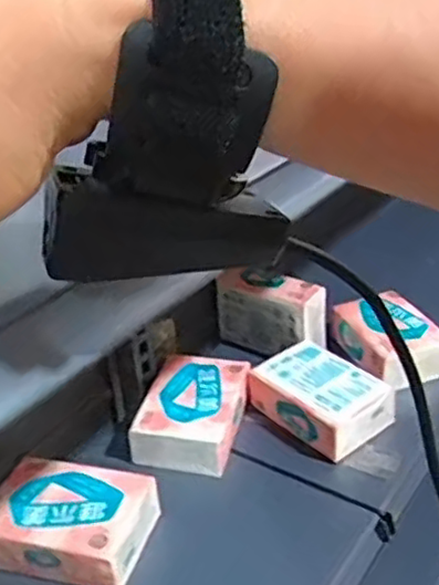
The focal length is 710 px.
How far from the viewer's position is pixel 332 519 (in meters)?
0.668

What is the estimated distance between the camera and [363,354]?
809 millimetres

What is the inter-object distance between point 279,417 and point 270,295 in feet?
0.480

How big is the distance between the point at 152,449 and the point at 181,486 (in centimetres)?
5.1

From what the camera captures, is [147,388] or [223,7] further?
[147,388]

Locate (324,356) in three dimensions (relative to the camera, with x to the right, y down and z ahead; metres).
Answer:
(0.115, 0.071, 0.767)

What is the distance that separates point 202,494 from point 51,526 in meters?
0.173

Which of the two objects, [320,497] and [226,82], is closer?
[226,82]

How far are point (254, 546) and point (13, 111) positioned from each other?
61.6cm

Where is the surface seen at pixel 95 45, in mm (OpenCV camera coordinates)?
(-27, -54, 157)

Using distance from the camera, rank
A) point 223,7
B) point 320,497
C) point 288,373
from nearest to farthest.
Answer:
point 223,7
point 320,497
point 288,373

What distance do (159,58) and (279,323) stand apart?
67.4 cm

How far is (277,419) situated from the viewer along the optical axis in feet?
2.462

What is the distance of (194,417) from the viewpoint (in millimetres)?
705

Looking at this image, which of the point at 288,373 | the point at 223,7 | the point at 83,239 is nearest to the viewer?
the point at 223,7

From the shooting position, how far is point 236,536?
702mm

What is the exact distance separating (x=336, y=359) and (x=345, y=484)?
0.145 meters

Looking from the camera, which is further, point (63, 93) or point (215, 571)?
point (215, 571)

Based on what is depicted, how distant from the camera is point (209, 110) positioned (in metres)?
0.163

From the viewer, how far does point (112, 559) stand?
0.567 meters

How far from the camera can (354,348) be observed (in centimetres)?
82.4

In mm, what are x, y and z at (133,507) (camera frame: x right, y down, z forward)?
(-73, 182, 597)

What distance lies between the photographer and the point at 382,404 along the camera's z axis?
71.8cm
